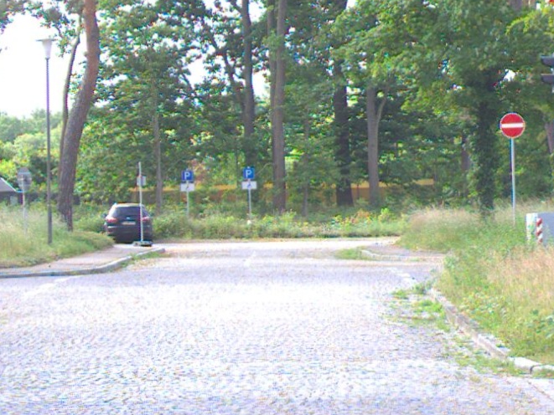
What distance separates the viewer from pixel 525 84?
226 ft

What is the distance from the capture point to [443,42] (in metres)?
74.7

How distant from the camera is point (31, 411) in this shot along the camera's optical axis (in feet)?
66.1

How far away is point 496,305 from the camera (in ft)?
109

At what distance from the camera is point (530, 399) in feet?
68.4

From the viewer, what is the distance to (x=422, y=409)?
1985 centimetres

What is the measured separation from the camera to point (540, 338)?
26460mm

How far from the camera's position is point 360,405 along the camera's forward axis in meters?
20.1

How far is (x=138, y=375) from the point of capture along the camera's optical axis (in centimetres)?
2374

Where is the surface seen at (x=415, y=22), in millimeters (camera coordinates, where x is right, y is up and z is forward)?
(3552, 4736, 73801)
